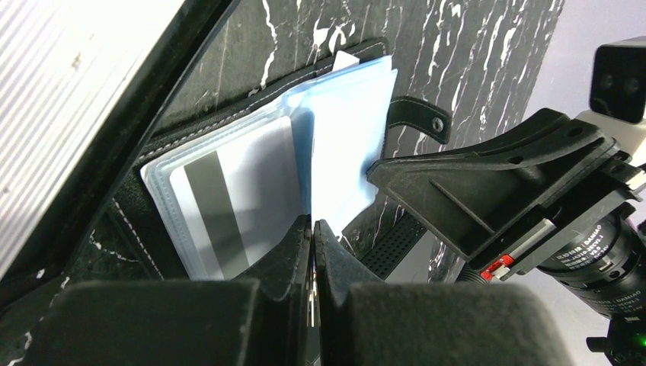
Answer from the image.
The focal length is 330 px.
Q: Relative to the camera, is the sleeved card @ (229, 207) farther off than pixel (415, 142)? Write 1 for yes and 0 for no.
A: 0
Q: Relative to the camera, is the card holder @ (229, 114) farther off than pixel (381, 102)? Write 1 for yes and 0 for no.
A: 0
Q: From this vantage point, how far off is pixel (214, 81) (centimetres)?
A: 12.0 cm
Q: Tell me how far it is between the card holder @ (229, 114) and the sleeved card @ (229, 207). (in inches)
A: 1.4 in
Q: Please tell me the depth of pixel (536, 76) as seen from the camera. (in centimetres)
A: 54.5 cm
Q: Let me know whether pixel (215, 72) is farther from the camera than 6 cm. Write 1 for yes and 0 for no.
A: 1
